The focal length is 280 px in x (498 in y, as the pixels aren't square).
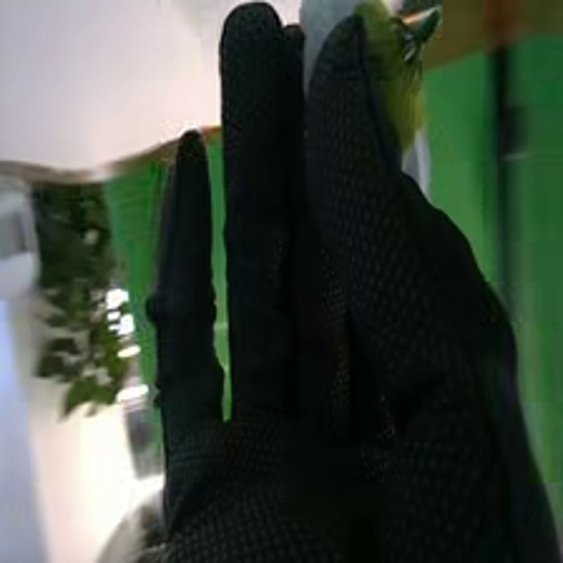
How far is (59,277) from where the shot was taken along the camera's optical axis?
7.820 feet

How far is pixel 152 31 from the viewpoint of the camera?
145 millimetres

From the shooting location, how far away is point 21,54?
0.436ft

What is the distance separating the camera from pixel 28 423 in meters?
2.223

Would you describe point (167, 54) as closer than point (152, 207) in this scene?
Yes

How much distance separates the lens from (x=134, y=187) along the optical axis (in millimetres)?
1215

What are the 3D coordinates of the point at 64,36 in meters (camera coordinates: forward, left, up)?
(0.130, 0.102, 0.063)

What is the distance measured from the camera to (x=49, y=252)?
2343 mm

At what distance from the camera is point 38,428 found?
2291 millimetres

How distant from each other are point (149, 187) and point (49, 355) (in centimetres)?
190.1

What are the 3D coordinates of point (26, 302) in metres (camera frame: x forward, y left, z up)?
(2.234, 2.046, -0.104)

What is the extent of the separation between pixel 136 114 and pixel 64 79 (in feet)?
0.216

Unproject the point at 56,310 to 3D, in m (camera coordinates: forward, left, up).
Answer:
(2.411, 1.950, -0.149)

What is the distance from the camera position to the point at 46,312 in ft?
7.779

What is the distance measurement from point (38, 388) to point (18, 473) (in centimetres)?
37.2

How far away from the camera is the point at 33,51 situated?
13.3 centimetres

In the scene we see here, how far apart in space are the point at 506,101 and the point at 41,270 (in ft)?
9.927

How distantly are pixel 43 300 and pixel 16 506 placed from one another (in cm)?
91.7

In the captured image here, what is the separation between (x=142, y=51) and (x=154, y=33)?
0.014 meters
